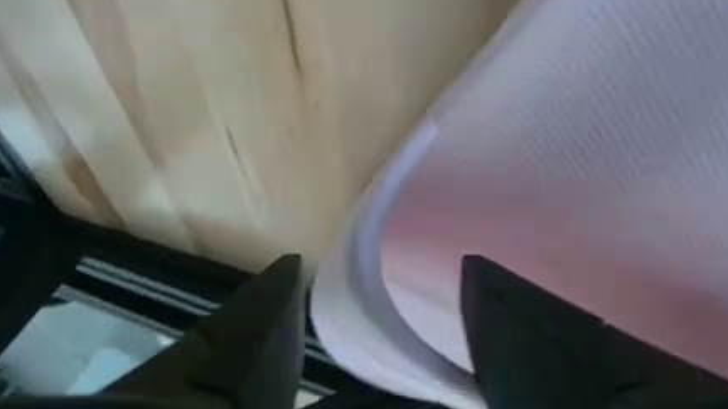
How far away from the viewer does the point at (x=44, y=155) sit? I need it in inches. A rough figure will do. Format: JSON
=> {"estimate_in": 10}
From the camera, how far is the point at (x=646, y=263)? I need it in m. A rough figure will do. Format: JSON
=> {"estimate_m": 0.14}
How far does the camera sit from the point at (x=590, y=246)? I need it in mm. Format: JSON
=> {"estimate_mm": 137}
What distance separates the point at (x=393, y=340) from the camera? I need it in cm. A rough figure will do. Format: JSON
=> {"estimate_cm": 13}
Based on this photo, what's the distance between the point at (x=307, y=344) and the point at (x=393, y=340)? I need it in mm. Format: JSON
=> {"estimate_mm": 126}
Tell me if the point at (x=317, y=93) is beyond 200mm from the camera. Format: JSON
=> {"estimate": false}
